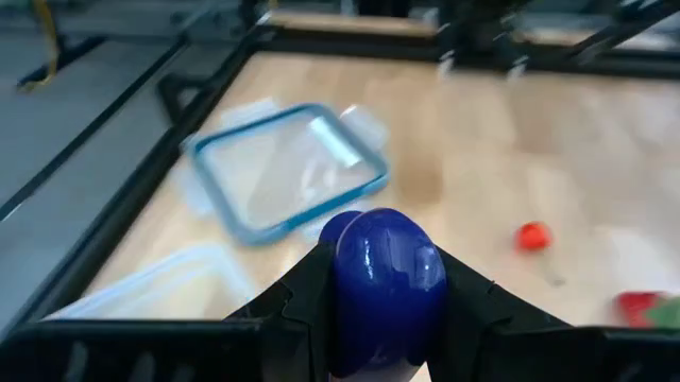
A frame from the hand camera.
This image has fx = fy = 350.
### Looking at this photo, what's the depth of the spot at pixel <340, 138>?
It's roughly 39.9 centimetres from the lens.

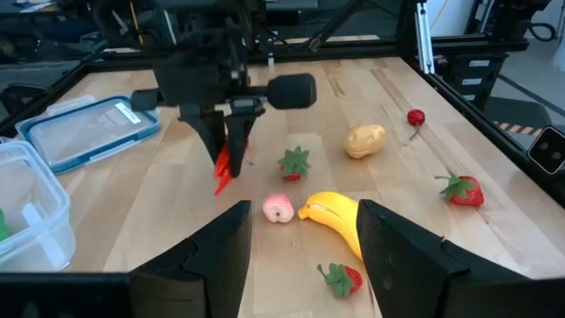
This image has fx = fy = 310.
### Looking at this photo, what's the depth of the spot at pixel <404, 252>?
It's roughly 7.4 centimetres from the lens.

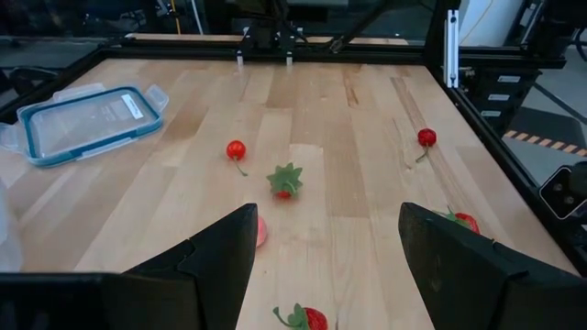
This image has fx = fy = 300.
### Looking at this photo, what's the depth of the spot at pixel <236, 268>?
It's roughly 8.8 centimetres from the lens.

